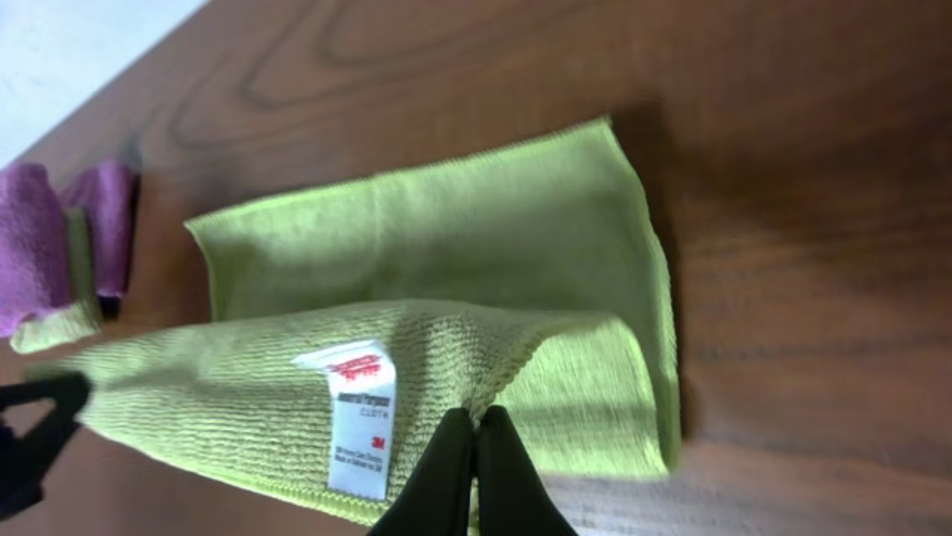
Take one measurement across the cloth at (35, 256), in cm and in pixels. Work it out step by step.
Real size ≈ 12.9 cm
Edges: (35, 164), (35, 317)
Size in pixels = 317 - 164 = 153 px
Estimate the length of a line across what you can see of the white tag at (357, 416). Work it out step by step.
Real size ≈ 4.9 cm
Edges: (338, 346), (381, 499)
Size in pixels = sqrt((381 - 338)^2 + (499 - 346)^2) = 159 px
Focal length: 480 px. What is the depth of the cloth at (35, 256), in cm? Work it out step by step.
Depth = focal length * real size / size in pixels = 480 * 12.9 / 153 = 40.5 cm
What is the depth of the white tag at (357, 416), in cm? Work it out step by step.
Depth = focal length * real size / size in pixels = 480 * 4.9 / 159 = 14.8 cm
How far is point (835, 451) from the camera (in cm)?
14.5
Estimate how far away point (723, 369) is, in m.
0.16
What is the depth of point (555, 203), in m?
0.20
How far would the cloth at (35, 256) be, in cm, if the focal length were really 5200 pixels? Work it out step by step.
Depth = focal length * real size / size in pixels = 5200 * 12.9 / 153 = 438.4 cm
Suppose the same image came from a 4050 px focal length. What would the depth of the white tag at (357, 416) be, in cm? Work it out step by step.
Depth = focal length * real size / size in pixels = 4050 * 4.9 / 159 = 124.8 cm
